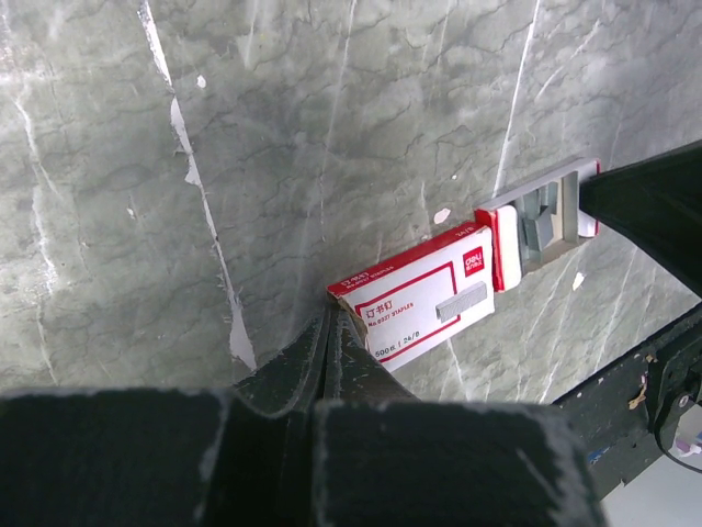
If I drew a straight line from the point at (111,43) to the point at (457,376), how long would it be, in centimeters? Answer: Approx. 17.8 cm
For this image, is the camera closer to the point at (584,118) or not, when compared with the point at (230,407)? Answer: Nope
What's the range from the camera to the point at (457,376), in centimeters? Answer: Approx. 19.9 cm
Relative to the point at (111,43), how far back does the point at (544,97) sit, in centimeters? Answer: Approx. 7.5 cm
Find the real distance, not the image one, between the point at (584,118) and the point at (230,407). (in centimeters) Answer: Approx. 20.9 cm
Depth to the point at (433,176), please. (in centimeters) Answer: Approx. 16.0 cm
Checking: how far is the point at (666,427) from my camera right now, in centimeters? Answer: Approx. 32.2 cm
